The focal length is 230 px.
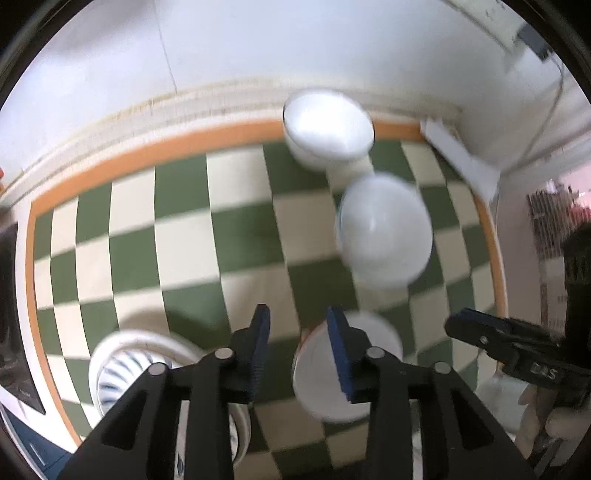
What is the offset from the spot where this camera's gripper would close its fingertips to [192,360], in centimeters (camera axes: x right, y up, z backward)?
(-9.8, -6.8, -4.6)

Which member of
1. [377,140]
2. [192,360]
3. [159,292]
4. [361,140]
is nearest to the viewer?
[192,360]

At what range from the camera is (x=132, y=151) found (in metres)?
0.241

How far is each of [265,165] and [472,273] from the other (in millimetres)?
369

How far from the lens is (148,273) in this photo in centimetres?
22.0

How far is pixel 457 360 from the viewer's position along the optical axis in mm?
266

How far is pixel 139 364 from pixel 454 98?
0.655m

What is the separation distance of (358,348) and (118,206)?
1.030ft

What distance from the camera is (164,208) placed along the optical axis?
0.778ft

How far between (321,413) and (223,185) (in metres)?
0.269

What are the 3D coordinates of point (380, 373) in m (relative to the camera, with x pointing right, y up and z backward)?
(0.028, -0.042, -0.065)

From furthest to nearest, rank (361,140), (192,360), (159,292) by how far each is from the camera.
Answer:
(361,140), (159,292), (192,360)

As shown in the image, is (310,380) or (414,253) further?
(414,253)

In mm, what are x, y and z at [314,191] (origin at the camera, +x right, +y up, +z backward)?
(20, 74, -274)

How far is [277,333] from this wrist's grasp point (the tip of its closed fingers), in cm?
12.0

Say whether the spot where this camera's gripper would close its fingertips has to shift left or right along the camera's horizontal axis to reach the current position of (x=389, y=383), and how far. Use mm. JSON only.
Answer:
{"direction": "right", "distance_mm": 29}

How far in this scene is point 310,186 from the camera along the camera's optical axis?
0.899ft

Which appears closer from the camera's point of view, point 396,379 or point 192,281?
point 396,379

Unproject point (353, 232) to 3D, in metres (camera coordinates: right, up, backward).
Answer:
(0.067, 0.021, -0.268)

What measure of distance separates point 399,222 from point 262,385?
0.250m

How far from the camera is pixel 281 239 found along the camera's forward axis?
0.255 meters

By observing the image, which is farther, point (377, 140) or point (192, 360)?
point (377, 140)

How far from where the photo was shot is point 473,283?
0.296 metres

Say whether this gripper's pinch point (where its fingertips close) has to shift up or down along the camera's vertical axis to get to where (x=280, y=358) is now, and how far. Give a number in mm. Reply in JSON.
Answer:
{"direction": "down", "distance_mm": 85}

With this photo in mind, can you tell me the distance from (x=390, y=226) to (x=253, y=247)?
0.175 meters

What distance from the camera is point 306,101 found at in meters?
0.244

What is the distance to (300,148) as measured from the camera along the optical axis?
0.740 ft
